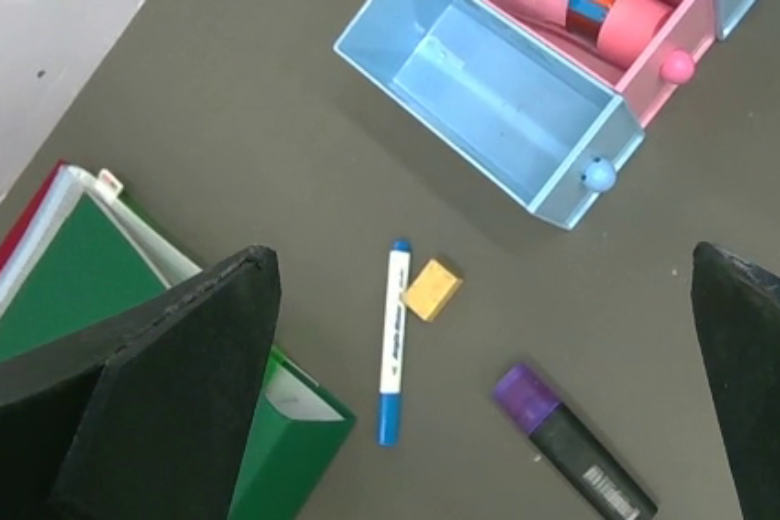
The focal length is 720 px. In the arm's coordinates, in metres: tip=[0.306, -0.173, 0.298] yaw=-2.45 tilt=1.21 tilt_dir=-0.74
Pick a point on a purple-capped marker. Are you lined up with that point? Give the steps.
Purple-capped marker: at (574, 449)
Spot straight below the gripper: (661, 348)
Gap right in the picture ≈ -0.048 m
Gap up in the picture ≈ -0.052 m
Picture right, in the arm's axes = (cos(yaw), sin(yaw)) = (cos(-2.45), sin(-2.45)) = (-0.770, -0.638)
Picture up, in the arm's axes = (-sin(yaw), cos(yaw)) = (0.638, -0.770)
Move = gap right × picture right + gap up × picture up = -0.048 × (-0.770, -0.638) + (-0.052) × (0.638, -0.770) = (0.004, 0.071) m
New position = tip + move = (0.306, -0.173) + (0.004, 0.071) = (0.310, -0.102) m
Distance to move = √(0.004² + 0.071²) = 0.071 m
Lined up (within 0.02 m)? 0.071 ≥ 0.02, so no
